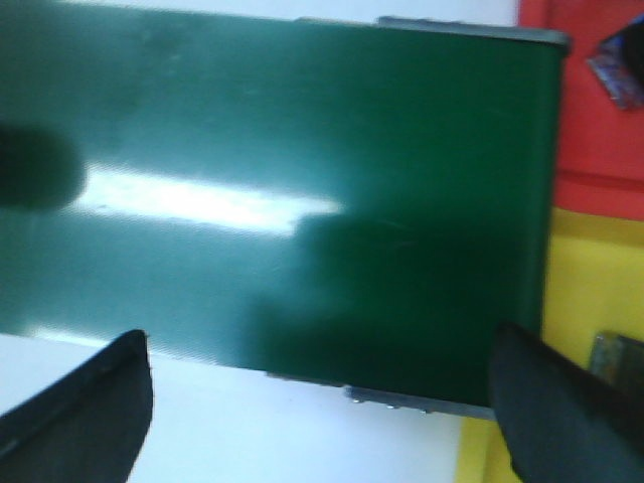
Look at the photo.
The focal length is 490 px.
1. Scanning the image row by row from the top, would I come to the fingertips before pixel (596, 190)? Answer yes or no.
no
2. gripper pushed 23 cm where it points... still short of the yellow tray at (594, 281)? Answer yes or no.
no
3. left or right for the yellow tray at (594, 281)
right
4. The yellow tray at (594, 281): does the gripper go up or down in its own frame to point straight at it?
down
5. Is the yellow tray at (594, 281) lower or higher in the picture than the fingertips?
higher
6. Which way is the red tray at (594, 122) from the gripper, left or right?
right
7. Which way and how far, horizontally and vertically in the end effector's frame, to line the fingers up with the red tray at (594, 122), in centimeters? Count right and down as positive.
(14, -3)
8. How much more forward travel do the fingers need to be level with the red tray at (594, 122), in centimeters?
17
